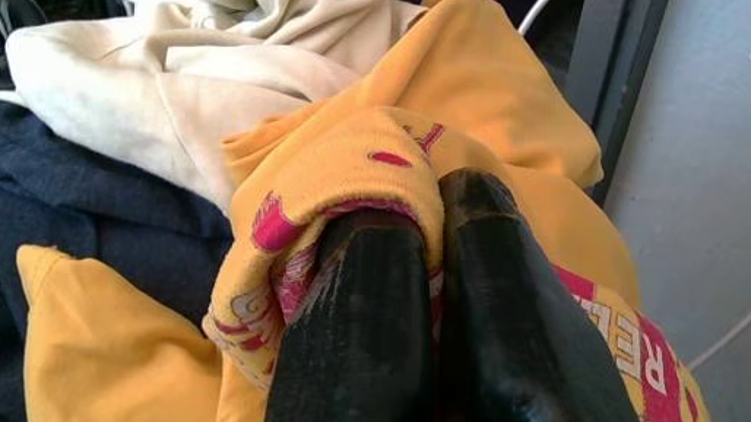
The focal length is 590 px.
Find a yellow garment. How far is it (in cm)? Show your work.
Location: (124, 389)
Edge pixels: (25, 381), (219, 381)
Apparent span = 219 - 25 = 194 px
Physical span: about 4.9 cm
Distance from the camera = focal length * physical span / apparent span = 590 * 4.9 / 194 = 14.9 cm
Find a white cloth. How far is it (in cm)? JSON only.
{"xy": [263, 16], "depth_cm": 24.4}
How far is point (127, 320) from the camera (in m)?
0.16
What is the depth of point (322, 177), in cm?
7.5
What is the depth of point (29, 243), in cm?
19.0
